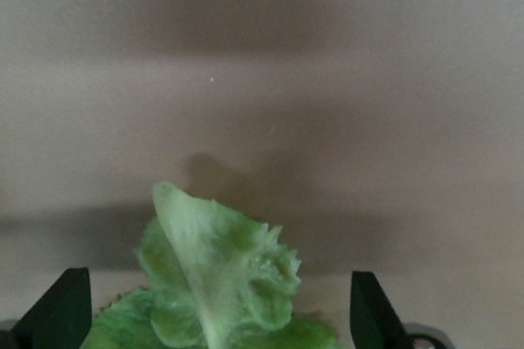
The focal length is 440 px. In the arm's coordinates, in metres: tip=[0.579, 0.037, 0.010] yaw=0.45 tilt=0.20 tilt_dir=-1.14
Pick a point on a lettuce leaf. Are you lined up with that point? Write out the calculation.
Lettuce leaf: pixel (212, 327)
Going straight down, the gripper lands at: (225, 282)
Gap right in the picture ~ -0.006 m
Gap up in the picture ~ -0.016 m
Picture right, in the arm's axes = (cos(yaw), sin(yaw)) = (cos(0.45), sin(0.45)) = (0.900, 0.435)
Picture up, in the arm's axes = (-sin(yaw), cos(yaw)) = (-0.435, 0.900)
Move = gap right * picture right + gap up * picture up = -0.006 * (0.900, 0.435) + (-0.016) * (-0.435, 0.900) = (0.002, -0.017) m
Goal = tip + move = (0.579, 0.037) + (0.002, -0.017) = (0.581, 0.020) m
Distance to move = sqrt(0.002**2 + (-0.017)**2) = 0.017 m
Lined up (within 0.02 m)? 0.017 < 0.02, so yes
